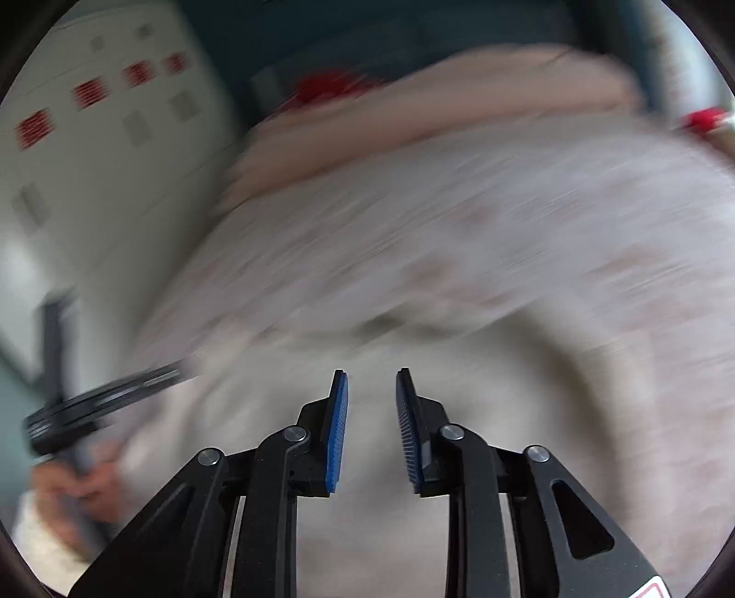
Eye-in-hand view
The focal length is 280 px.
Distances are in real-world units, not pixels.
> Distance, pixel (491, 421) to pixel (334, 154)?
Roughly 85.3cm.
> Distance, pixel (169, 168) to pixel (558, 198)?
Roughly 177.1cm.
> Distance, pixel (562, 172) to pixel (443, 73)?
Roughly 83.6cm.
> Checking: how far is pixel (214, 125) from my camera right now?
Looks like 150.0cm.
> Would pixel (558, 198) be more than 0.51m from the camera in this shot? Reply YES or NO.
NO.
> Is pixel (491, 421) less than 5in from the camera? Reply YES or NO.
NO.
